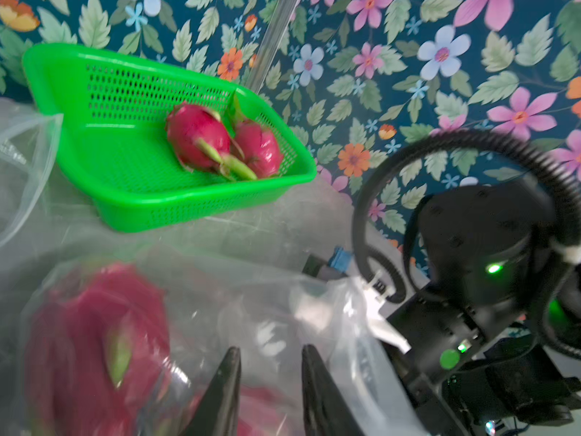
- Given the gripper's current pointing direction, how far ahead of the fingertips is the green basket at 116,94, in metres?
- 0.355 metres
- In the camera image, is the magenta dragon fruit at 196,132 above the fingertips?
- Yes
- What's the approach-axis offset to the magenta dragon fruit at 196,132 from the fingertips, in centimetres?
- 32.3 centimetres
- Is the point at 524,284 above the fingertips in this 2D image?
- Yes
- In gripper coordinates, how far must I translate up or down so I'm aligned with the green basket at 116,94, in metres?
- Up 0.079 metres
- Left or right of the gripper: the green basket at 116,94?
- Left
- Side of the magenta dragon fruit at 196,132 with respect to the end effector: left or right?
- Left
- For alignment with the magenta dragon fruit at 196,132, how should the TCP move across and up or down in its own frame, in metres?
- Left 0.120 metres and up 0.031 metres
